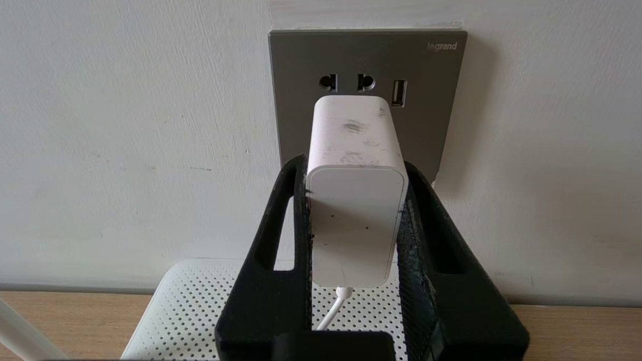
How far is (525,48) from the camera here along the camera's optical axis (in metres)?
0.150

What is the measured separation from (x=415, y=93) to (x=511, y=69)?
4.6cm

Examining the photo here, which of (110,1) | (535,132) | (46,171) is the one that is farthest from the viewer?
(46,171)

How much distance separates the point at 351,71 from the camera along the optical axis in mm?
149

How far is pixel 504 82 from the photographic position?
160mm

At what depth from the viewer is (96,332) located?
23.4 cm

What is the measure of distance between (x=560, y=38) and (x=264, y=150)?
0.146 metres

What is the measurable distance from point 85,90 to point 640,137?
0.282 metres

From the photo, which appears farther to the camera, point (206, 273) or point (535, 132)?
point (206, 273)

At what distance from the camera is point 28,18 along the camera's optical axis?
0.153 metres

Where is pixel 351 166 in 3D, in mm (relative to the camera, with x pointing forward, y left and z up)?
(99, -9, 4)

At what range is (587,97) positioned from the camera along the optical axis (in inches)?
6.41

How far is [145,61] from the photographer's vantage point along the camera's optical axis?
16.2 cm

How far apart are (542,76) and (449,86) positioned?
0.045m

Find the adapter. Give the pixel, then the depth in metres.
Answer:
(353, 147), 0.107 metres

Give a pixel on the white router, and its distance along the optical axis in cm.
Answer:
(192, 305), 21.0 cm

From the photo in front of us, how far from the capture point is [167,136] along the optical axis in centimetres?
18.5

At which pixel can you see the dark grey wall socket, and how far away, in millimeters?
(415, 104), 158 millimeters

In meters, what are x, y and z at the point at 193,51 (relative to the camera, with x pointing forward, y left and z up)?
(0.158, 0.059, 0.059)

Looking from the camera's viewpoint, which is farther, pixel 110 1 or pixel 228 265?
pixel 228 265
